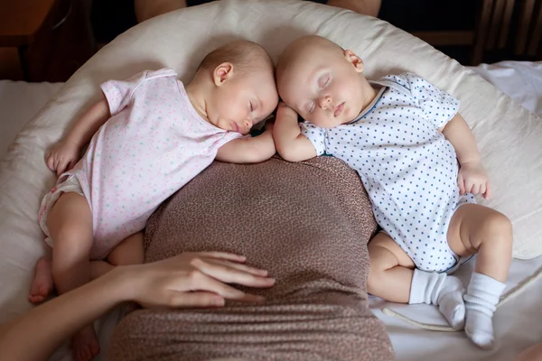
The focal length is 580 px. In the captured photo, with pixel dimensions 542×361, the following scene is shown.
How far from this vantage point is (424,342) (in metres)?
1.03

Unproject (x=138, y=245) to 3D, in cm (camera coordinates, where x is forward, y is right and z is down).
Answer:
(115, -26, 13)

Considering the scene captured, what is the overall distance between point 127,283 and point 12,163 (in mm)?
518

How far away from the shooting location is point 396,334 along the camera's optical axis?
1039 millimetres

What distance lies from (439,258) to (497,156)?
0.90 ft

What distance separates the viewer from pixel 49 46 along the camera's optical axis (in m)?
1.90

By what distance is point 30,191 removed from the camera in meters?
1.17

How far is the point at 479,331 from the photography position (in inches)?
40.2

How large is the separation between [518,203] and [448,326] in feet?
1.01

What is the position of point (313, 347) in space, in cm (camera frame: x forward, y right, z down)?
(77, 6, 22)

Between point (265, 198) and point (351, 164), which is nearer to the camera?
point (265, 198)

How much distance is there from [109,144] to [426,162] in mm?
636

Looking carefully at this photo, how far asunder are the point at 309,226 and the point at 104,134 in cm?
48

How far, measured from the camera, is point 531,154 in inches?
48.1

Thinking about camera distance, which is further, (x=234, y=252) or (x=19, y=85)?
(x=19, y=85)

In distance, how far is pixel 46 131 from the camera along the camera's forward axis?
1263mm

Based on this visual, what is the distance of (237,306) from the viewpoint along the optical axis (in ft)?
2.72

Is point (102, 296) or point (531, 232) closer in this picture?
point (102, 296)

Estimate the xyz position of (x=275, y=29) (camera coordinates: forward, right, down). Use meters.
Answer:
(1.40, 0.01, -0.37)

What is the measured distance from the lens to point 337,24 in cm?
141

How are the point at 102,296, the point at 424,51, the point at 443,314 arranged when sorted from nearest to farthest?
the point at 102,296, the point at 443,314, the point at 424,51

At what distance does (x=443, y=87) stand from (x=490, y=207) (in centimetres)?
31

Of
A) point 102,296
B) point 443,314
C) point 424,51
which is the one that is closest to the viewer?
point 102,296
